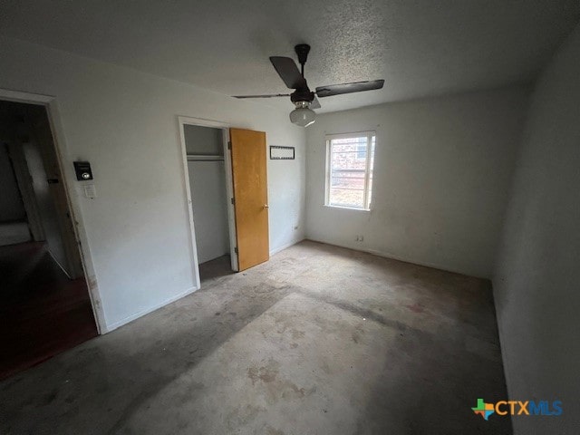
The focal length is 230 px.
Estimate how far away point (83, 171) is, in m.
1.913
